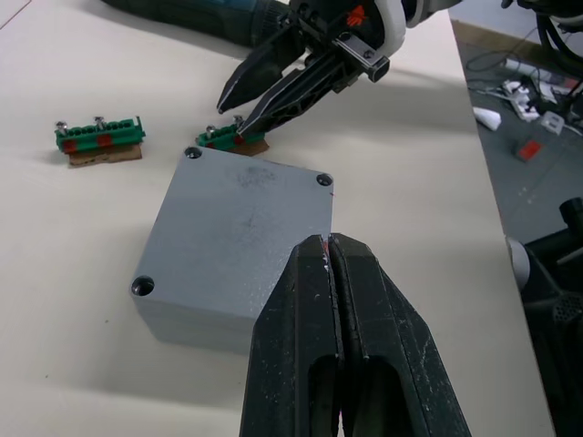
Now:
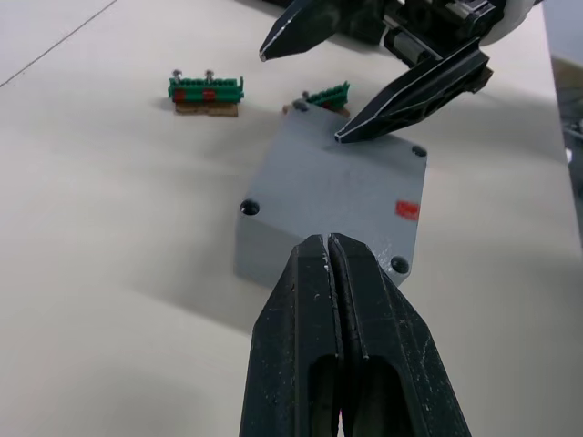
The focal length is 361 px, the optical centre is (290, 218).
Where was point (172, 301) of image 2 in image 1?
[84, 390]
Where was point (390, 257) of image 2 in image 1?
hidden
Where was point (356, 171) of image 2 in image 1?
[258, 215]
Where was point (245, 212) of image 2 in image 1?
[139, 292]
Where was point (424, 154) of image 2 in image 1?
[330, 182]
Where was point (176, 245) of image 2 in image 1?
[82, 323]
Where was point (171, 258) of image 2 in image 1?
[78, 339]
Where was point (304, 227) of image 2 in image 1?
[204, 293]
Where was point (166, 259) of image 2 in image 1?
[72, 341]
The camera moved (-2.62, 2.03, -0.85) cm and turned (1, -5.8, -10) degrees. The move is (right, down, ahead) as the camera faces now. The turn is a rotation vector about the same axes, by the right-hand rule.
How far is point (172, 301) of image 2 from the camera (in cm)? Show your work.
Same point in image 1: (84, 390)
Lens distortion: small
Without the rotation = (84, 390) rotated by (-1, 5.8, 10) degrees = (103, 355)
Parallax in x = 103 - 172 = -69 px
Pixels from centre = 103 - 290 = -187 px
Depth = (focal length * move right - pixels from centre * move ahead) / parallax = (361 * (-2.62) - (-187) * (-0.85)) / (-69) = (-945.82 - 158.95) / (-69) = -1104.77 / (-69) = 16.0 cm
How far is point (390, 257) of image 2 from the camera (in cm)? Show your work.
Same point in image 1: hidden, so can't triangulate
Depth by eye: about 12.7 cm
